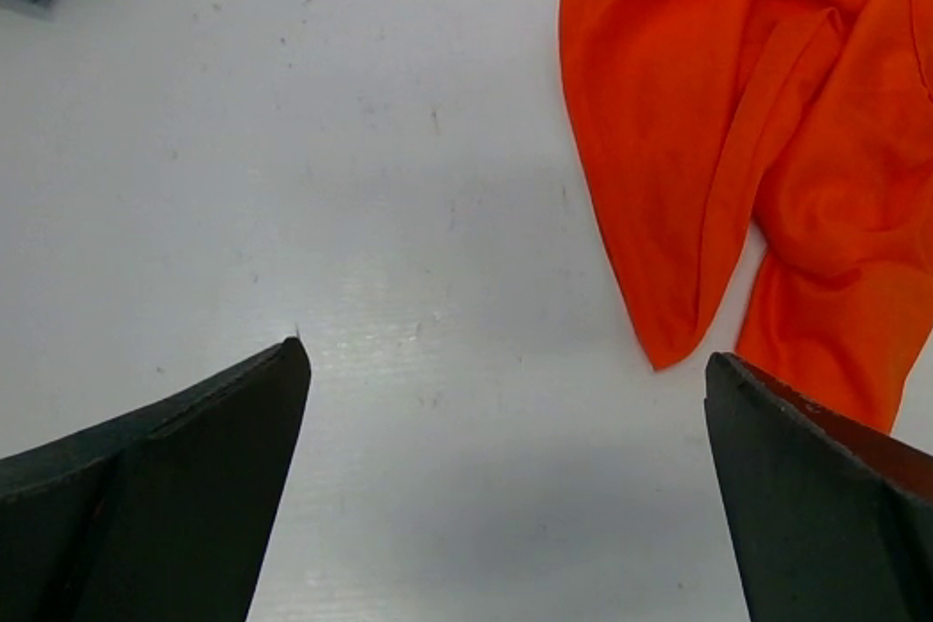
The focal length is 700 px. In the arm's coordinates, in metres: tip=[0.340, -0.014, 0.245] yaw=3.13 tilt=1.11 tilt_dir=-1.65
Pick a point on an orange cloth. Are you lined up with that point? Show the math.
Orange cloth: at (774, 63)
Going straight down, the gripper lands at: (460, 409)
Error right in the picture ~ 0.165 m
Error up in the picture ~ 0.192 m
Picture right, in the arm's axes = (cos(yaw), sin(yaw)) = (cos(3.13), sin(3.13)) = (-1.000, 0.012)
Picture up, in the arm's axes = (-sin(yaw), cos(yaw)) = (-0.012, -1.000)
Move = error right * picture right + error up * picture up = 0.165 * (-1.000, 0.012) + 0.192 * (-0.012, -1.000) = (-0.167, -0.190) m
Goal = tip + move = (0.340, -0.014) + (-0.167, -0.190) = (0.173, -0.204) m
Distance to move = sqrt((-0.167)**2 + (-0.190)**2) = 0.253 m
Lined up (within 0.02 m)? 0.253 >= 0.02, so no
